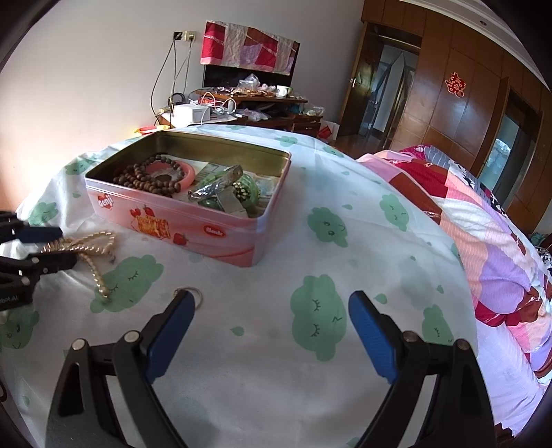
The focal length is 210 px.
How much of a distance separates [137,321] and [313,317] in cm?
12.2

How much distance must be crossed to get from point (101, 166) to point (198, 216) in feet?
0.495

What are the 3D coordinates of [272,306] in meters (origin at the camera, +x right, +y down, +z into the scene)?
(0.002, 0.050, 0.143)

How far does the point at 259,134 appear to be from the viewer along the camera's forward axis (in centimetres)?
38.6

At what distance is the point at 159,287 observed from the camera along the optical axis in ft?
0.450

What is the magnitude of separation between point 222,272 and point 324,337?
0.090 m

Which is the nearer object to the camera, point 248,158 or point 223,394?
point 223,394

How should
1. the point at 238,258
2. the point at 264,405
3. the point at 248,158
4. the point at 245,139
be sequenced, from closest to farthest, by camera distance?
the point at 264,405
the point at 238,258
the point at 248,158
the point at 245,139

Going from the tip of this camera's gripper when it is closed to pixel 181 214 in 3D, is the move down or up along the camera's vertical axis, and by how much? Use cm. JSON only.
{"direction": "up", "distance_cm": 5.1}

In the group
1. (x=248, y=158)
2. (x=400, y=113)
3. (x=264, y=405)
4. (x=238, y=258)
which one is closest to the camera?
(x=264, y=405)

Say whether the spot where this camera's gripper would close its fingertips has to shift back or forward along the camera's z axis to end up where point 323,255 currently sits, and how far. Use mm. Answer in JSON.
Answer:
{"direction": "forward", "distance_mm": 57}

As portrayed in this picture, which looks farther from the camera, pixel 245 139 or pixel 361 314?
pixel 245 139

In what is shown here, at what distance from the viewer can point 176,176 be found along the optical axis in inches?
9.61

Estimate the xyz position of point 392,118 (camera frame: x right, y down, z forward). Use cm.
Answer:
(261.4, -247.8, 343.1)

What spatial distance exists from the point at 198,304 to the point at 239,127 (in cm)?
38.0

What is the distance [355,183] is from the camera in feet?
0.971

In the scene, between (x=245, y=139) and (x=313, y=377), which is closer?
(x=313, y=377)

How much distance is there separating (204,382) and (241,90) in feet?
5.163

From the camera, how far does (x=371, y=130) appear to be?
3.853 meters

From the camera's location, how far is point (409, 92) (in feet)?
6.168

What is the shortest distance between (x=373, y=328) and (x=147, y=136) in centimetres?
31.2

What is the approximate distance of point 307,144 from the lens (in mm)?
383

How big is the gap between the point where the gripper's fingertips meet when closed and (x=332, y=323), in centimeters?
5.1

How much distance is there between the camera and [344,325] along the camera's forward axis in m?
0.136

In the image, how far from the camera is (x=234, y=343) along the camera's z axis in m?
0.118

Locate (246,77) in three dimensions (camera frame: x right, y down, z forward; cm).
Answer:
(-17.7, -123.7, 131.6)

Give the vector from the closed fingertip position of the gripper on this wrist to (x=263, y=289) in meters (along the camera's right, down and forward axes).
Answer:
(-0.006, 0.004, 0.023)
